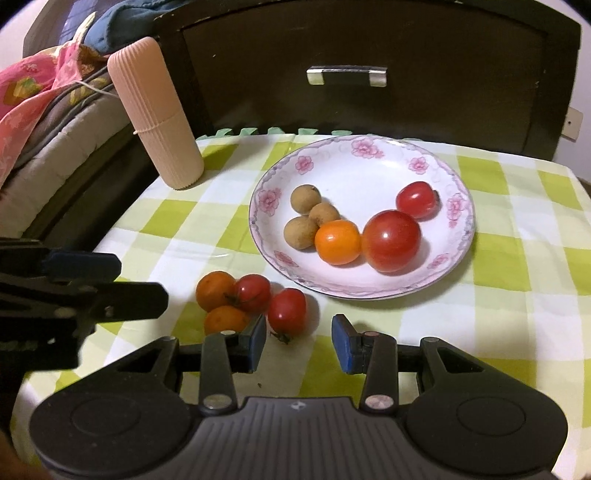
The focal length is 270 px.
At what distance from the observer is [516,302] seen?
0.160 m

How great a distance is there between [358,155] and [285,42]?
167mm

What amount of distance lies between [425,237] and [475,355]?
0.327 ft

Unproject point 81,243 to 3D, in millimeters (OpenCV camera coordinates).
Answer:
(-273, -18, 272)

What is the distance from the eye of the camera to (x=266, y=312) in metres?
0.193

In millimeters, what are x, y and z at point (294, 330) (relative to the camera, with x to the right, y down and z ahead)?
(-1, 48, 176)

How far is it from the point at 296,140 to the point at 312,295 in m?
0.216

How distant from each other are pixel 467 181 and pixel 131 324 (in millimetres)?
352

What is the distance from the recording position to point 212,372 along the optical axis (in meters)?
0.068

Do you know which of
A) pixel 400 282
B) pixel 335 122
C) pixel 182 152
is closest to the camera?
pixel 400 282

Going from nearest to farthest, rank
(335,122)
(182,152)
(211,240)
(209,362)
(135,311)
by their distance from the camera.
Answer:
(209,362)
(135,311)
(211,240)
(182,152)
(335,122)

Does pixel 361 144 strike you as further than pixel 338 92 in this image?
No

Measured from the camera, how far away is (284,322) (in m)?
0.174

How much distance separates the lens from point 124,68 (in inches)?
6.90

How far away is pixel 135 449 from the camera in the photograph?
3.7 cm

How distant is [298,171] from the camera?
10.18 inches

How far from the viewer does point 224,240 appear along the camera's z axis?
0.820 feet

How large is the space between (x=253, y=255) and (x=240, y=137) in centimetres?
21.3

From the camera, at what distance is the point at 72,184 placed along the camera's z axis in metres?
0.253

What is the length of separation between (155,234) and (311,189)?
175mm

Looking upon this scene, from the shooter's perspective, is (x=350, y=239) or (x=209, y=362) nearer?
(x=209, y=362)

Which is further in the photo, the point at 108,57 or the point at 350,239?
the point at 108,57

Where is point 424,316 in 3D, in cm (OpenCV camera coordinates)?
(8.9, 4.2, 17.5)
